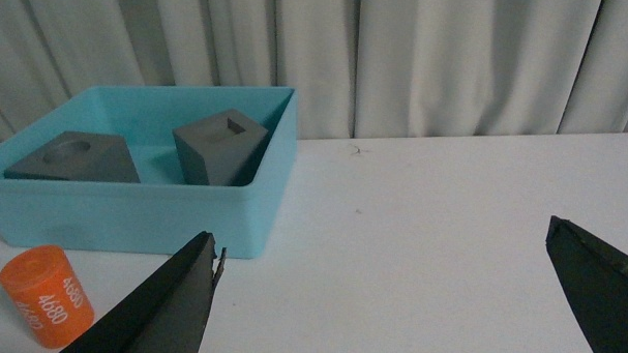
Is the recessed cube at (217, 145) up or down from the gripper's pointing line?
In the gripper's own frame, pointing straight at the recessed cube at (217, 145) requires the gripper to move down.
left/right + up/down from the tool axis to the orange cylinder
Centering the claw on the orange cylinder means moving it 24.0 centimeters to the left and 19.4 centimeters down.
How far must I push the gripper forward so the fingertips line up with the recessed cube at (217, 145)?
The approach depth from the fingertips to the recessed cube at (217, 145) is about 34.1 centimeters.
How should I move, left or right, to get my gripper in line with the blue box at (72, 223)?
The side of the gripper that the blue box is on is the left.
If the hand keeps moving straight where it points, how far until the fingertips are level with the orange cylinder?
In the gripper's forward direction, the gap from the tips to the orange cylinder measures 15.0 centimeters.
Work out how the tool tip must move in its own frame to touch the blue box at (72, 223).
Using the gripper's own axes, the move from the fingertips to the blue box at (72, 223) is 28.6 centimeters to the left, 22.4 centimeters down and 25.9 centimeters forward.
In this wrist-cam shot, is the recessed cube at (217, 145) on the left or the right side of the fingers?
Measured against the claw, the recessed cube at (217, 145) lies left.
